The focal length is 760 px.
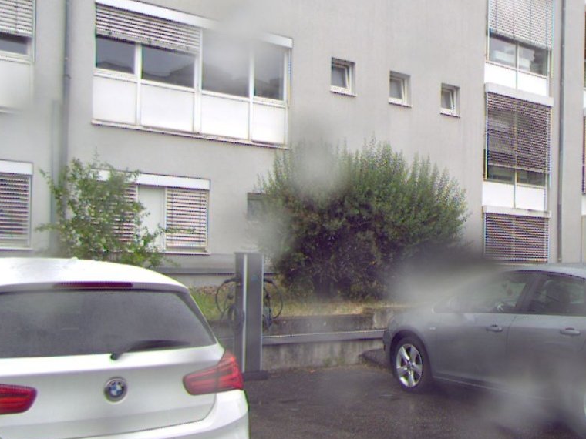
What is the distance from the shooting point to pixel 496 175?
20.2m

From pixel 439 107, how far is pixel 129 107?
316 inches

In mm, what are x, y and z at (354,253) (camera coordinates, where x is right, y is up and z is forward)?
(1010, -533, 12238)

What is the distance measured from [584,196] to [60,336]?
69.4 ft

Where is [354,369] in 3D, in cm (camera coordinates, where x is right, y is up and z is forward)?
(83, -192, 1001)

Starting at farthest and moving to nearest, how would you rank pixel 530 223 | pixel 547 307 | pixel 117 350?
pixel 530 223 → pixel 547 307 → pixel 117 350

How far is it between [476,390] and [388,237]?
12.7ft

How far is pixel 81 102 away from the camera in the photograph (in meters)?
14.3

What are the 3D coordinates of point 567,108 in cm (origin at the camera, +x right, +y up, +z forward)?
(819, 320, 2192)

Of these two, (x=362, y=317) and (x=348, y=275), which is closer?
(x=362, y=317)

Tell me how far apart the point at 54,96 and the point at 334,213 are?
5.57 meters

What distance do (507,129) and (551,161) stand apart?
1914 mm

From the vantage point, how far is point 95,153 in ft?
47.0

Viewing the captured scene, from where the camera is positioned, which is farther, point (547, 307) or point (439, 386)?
point (439, 386)

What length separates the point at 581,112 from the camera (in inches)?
874

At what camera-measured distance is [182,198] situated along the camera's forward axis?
50.0ft

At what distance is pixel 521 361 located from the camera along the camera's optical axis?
6.93 m

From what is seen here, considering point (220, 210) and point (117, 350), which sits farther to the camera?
point (220, 210)

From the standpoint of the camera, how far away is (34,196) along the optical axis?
13744 mm

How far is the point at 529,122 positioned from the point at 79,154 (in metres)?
12.9

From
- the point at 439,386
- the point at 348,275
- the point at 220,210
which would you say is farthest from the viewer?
the point at 220,210

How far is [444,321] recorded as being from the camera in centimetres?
796

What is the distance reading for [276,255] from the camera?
39.3 feet
